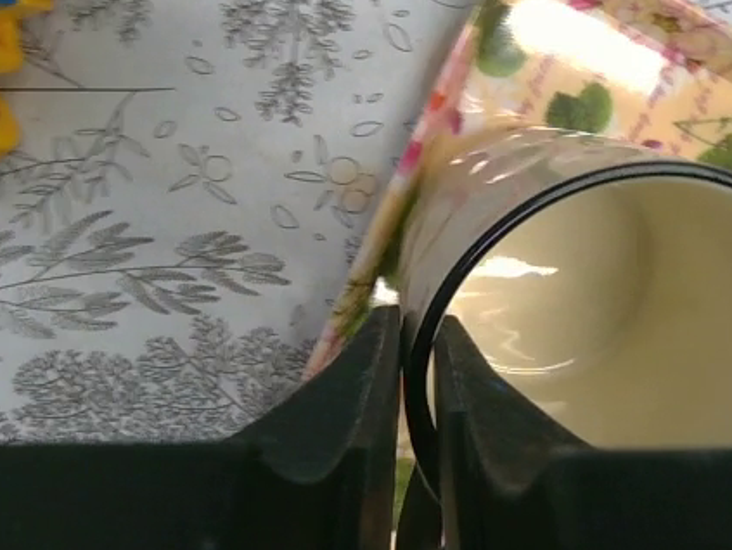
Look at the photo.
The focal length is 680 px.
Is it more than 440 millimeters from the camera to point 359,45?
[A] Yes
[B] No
B
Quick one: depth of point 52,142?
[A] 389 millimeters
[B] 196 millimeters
B
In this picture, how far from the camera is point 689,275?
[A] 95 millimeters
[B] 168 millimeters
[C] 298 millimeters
B
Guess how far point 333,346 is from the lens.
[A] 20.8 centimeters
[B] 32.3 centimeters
A
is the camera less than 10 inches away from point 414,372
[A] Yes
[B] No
A
